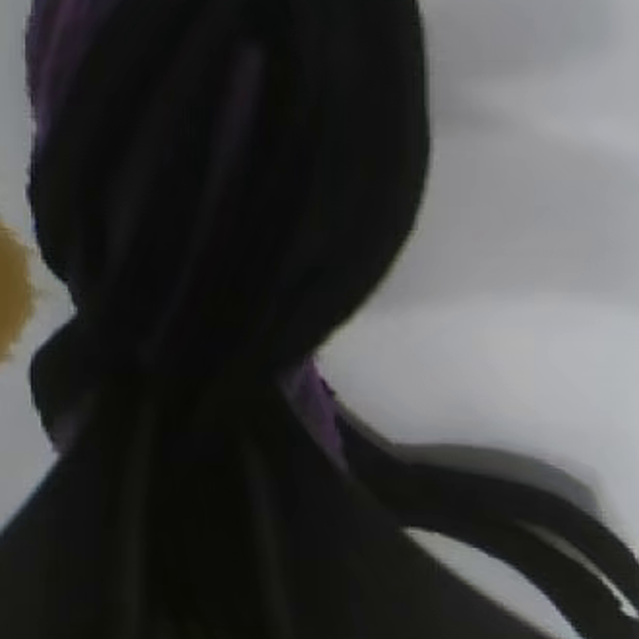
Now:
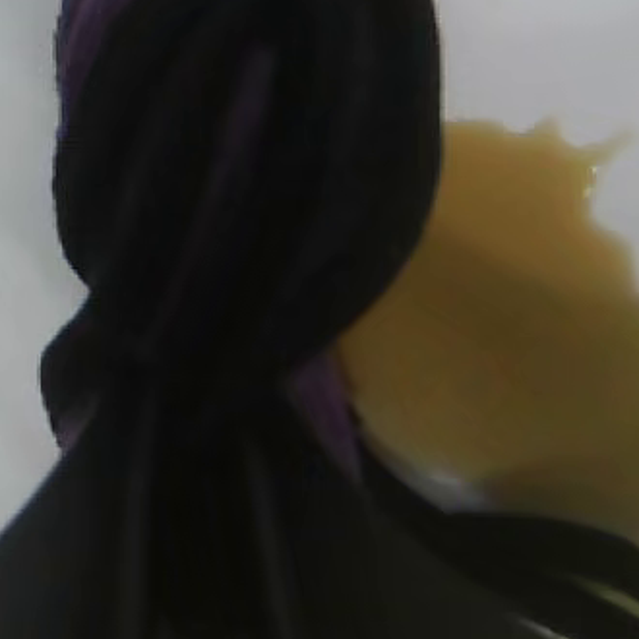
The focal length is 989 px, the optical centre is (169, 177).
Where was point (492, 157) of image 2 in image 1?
out of view
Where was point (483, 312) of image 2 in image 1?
out of view
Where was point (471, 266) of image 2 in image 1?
out of view
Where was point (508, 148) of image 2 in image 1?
out of view
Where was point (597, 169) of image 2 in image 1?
out of view
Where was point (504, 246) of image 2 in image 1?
out of view
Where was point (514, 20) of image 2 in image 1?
out of view
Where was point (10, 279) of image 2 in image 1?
out of view
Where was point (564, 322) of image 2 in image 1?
out of view
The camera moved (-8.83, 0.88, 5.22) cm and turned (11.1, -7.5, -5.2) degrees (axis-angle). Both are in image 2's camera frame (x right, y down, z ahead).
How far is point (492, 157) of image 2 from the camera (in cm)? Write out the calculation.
Same point in image 1: out of view, so can't triangulate
Estimated depth ≈ 14.5 cm
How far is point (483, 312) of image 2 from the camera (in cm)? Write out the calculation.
Same point in image 1: out of view, so can't triangulate
Estimated depth ≈ 14.6 cm
